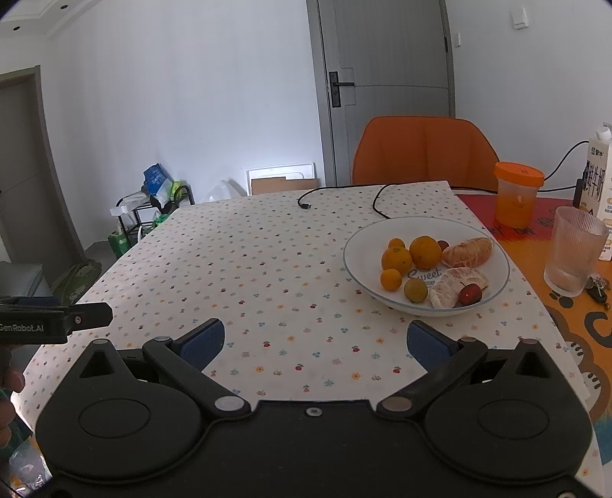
The green-yellow fruit located at <415, 290> sits 0.290 m from the camera.
From the spot at pixel <238, 210> to the orange-lidded cup located at <516, 199> it is 0.564 m.
The bench located at <268, 268> and the spot at pixel <320, 262> sit about 0.074 m from each other.
Of the pair the spot at pixel <444, 191> and the bench located at <268, 268>, the one farther out is the spot at pixel <444, 191>.
The spot at pixel <295, 258> is at a depth of 0.415 m.
The green-yellow fruit located at <415, 290> and the spot at pixel <472, 225> sit about 0.242 m from each other.
Seen from the camera, the orange-lidded cup located at <516, 199> lies at a depth of 0.408 m.
Of the spot at pixel <320, 262> and the spot at pixel <520, 451>, the one sitting further away is the spot at pixel <320, 262>.
